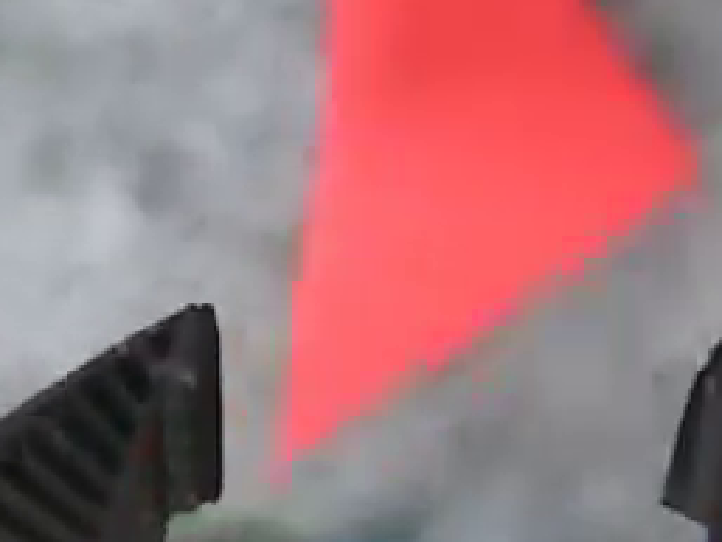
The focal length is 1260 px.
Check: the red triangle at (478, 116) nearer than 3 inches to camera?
no
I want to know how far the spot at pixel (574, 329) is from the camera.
approx. 7 inches
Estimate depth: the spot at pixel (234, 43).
approx. 6 inches
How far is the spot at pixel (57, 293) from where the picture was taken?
approx. 7 inches
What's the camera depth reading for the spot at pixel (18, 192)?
approx. 7 inches
